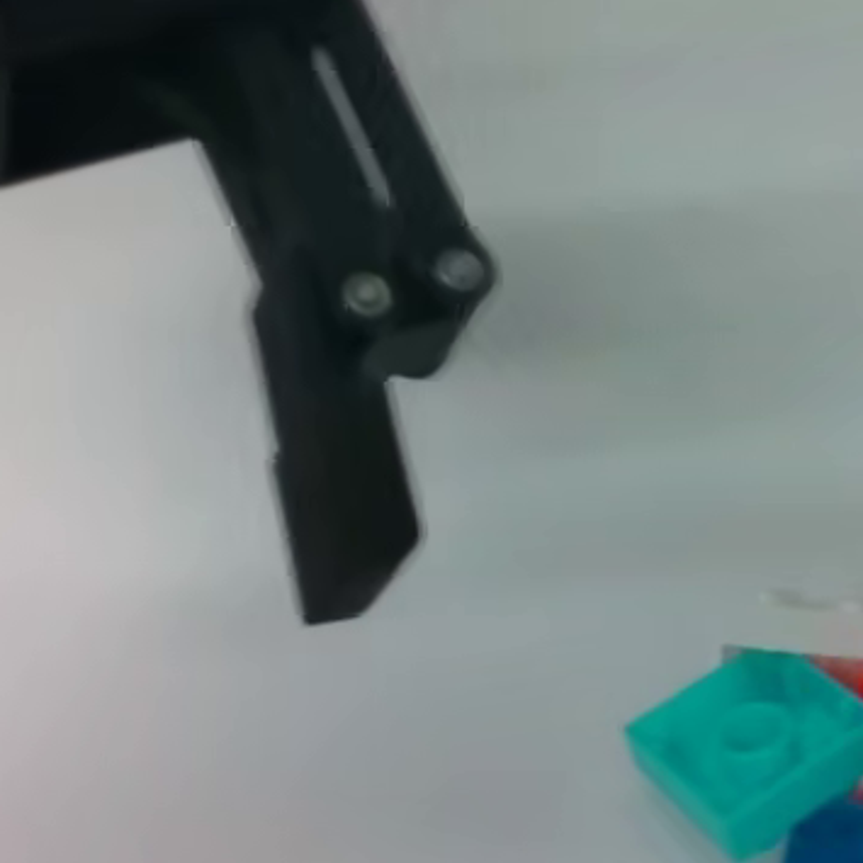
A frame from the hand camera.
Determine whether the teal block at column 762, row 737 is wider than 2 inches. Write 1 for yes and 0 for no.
0
